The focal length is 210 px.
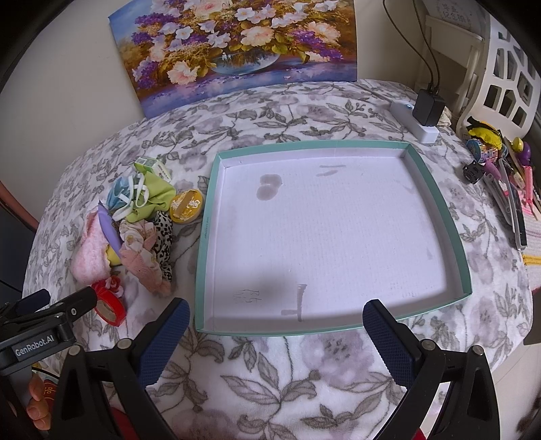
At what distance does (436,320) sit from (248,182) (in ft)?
0.967

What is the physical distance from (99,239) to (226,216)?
0.602 ft

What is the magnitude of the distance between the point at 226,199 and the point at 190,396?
24.6 cm

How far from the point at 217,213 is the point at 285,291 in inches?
5.11

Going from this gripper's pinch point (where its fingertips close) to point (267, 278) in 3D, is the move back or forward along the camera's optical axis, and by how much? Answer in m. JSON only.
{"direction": "forward", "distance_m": 0.086}

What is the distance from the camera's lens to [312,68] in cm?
38.5

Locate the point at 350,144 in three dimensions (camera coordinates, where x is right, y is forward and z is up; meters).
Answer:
(0.108, 0.259, 0.133)

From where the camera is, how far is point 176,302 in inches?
3.68

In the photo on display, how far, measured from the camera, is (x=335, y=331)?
0.552ft

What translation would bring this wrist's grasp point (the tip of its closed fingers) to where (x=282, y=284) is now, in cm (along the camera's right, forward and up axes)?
(0.8, 8.1, -1.1)

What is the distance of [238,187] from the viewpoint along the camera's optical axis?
10.76 inches

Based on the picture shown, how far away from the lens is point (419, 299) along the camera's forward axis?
0.591ft

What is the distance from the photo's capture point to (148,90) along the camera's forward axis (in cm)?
38.1

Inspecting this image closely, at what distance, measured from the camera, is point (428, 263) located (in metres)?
0.194

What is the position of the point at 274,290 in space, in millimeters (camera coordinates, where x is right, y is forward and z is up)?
(1, 209, -53)

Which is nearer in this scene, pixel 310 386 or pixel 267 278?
pixel 310 386

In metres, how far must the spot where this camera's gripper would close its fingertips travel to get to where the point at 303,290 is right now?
0.082

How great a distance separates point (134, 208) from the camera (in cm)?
19.8

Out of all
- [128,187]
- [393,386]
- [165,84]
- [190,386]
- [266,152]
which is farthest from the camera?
[165,84]

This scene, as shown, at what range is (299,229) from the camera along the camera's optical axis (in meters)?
0.235

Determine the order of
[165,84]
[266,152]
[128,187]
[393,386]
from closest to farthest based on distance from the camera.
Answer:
[393,386] → [128,187] → [266,152] → [165,84]

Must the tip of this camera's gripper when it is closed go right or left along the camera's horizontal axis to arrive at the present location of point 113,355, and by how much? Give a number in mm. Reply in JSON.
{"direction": "left", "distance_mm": 61}

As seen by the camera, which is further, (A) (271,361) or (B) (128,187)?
(B) (128,187)

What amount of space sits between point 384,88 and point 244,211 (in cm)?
50.9

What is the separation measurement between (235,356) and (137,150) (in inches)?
18.74

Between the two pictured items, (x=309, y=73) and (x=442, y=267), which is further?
(x=309, y=73)

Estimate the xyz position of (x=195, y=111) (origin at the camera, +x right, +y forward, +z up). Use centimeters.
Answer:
(-18.9, 41.1, 30.8)
